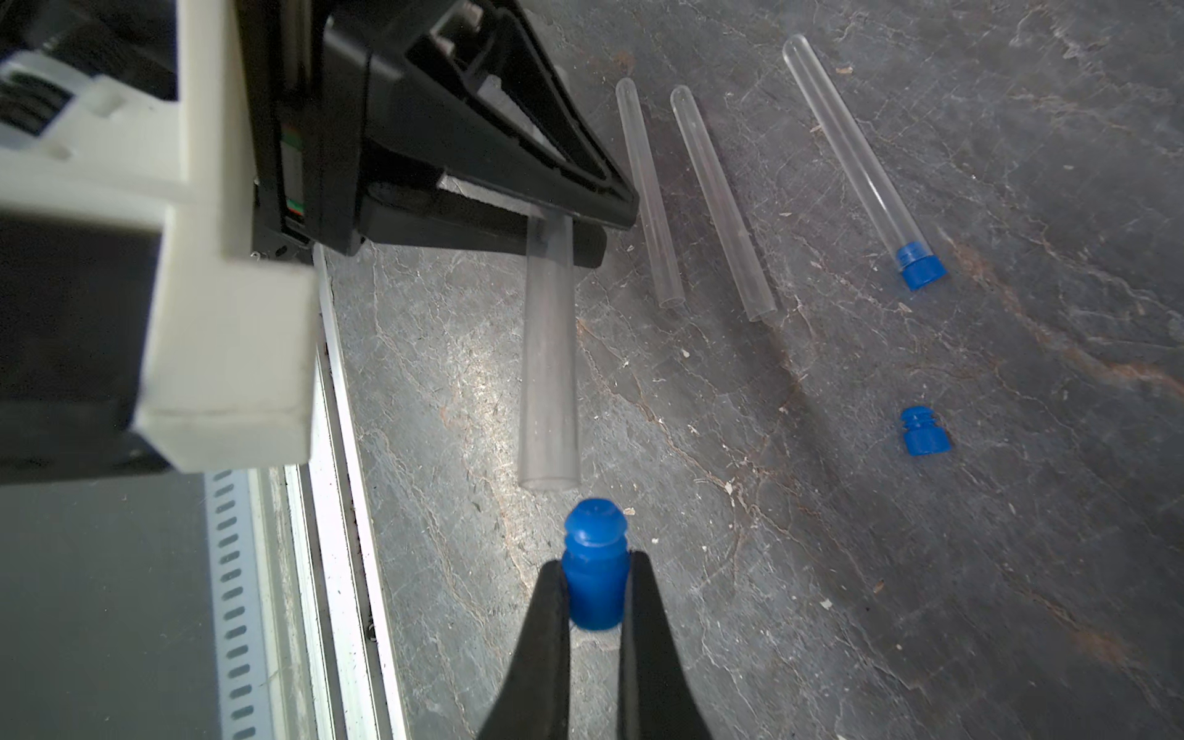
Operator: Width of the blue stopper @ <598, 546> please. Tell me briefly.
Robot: 1.4 centimeters or so.
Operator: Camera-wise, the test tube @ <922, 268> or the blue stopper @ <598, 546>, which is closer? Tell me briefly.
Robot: That's the blue stopper.
